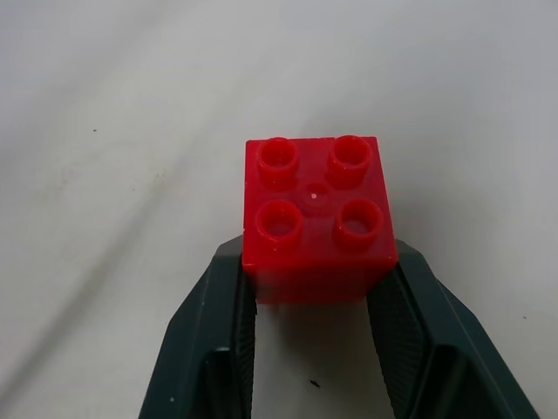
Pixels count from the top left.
Question: What's the actual width across the red cube at (x=318, y=244)? Measure in cm. Round it.
Answer: 3 centimetres

Question: Please report the distance between the lens and the red cube at (x=318, y=244). Measure in cm. Round it.
Answer: 7 centimetres

